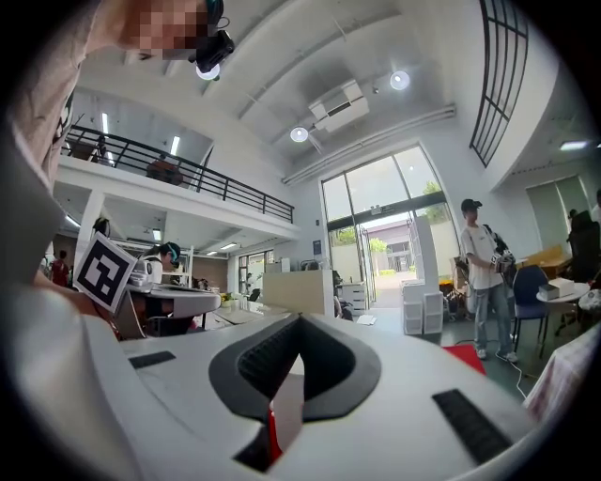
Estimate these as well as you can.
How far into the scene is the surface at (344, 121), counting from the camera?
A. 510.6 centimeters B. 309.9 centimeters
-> B
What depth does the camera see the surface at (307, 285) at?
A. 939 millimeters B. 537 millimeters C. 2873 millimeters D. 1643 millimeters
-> D
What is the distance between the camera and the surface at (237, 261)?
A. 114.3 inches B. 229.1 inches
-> B
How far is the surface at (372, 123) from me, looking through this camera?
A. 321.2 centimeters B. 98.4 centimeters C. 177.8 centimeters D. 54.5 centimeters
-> A
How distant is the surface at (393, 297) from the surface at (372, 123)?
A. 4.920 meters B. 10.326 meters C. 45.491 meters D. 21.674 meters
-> A
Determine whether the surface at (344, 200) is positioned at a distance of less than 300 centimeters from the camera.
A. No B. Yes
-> A
